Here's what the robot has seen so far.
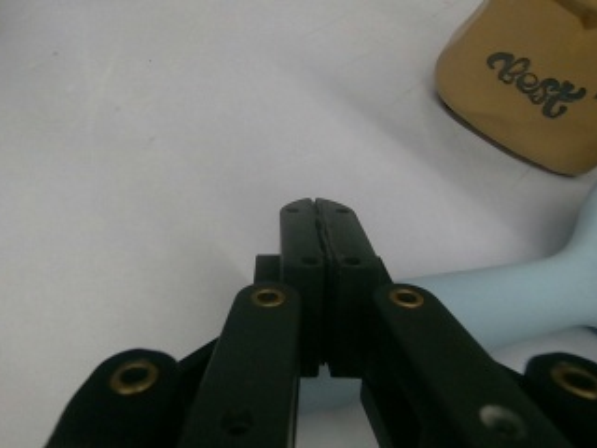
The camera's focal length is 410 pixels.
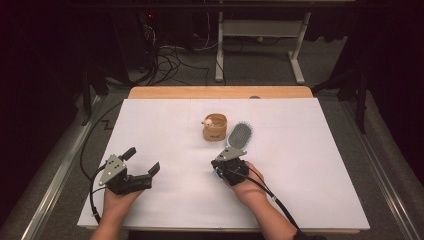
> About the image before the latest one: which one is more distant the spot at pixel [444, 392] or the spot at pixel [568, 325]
the spot at pixel [568, 325]
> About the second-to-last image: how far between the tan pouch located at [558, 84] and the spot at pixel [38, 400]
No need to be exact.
roughly 19 centimetres
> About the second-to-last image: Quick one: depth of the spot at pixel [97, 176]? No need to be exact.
roughly 15 centimetres
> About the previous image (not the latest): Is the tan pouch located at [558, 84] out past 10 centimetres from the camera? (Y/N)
Y
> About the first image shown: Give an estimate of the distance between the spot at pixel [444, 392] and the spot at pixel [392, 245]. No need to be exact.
roughly 9 centimetres
